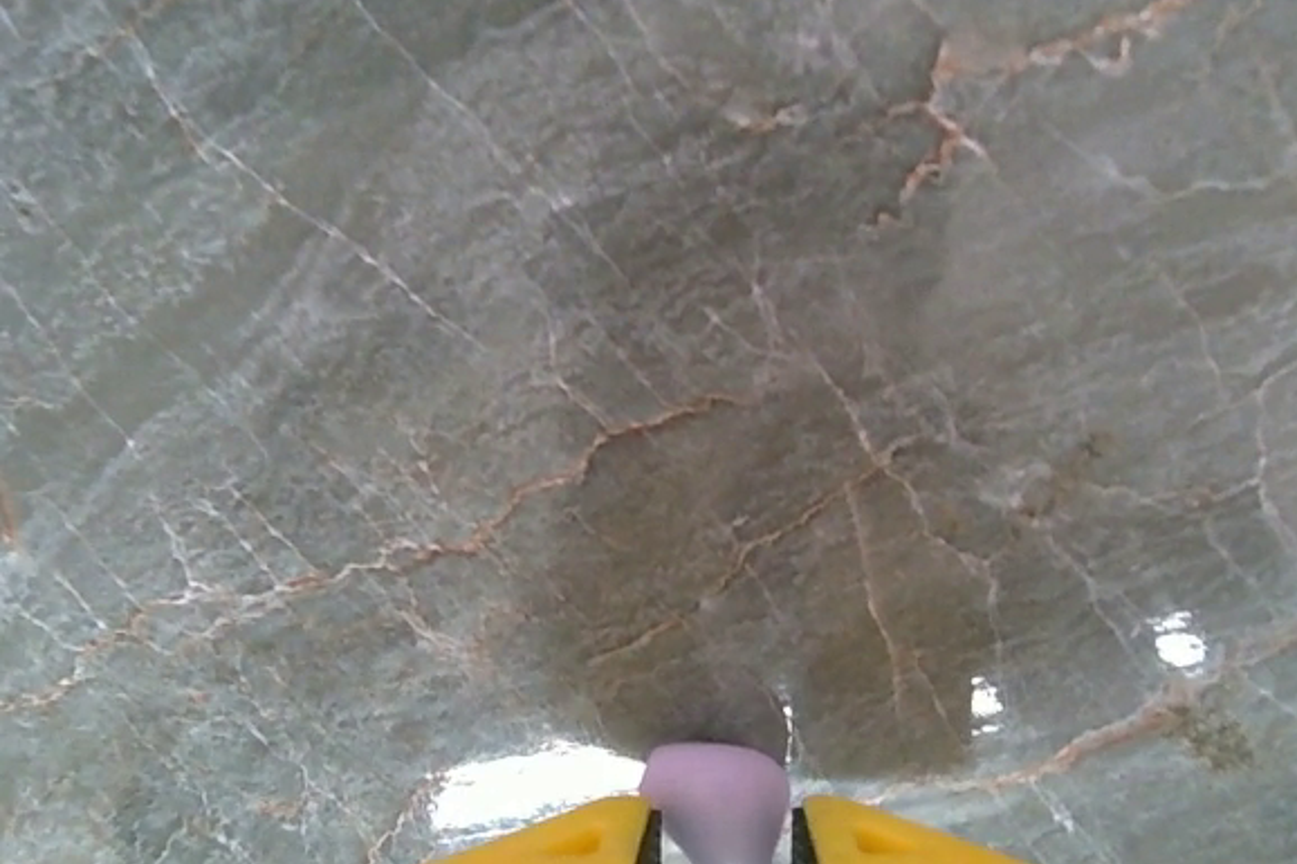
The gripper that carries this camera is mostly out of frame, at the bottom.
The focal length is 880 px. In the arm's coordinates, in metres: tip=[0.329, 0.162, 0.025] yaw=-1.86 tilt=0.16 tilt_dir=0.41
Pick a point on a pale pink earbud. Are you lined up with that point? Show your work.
Pale pink earbud: at (721, 795)
Going straight down, the gripper lands at: (731, 833)
Error right in the image ~ -0.001 m
Error up in the image ~ 0.003 m
Image right, in the arm's axes = (cos(yaw), sin(yaw)) = (cos(-1.86), sin(-1.86)) = (-0.285, -0.958)
Image up, in the arm's axes = (-sin(yaw), cos(yaw)) = (0.958, -0.285)
Move = error right * image right + error up * image up = -0.001 * (-0.285, -0.958) + 0.003 * (0.958, -0.285) = (0.003, 0.000) m
Target = tip + move = (0.329, 0.162) + (0.003, 0.000) = (0.332, 0.162) m
Length of the move = sqrt(0.003**2 + 0.000**2) = 0.003 m
Lined up (within 0.02 m)? 0.003 < 0.02, so yes
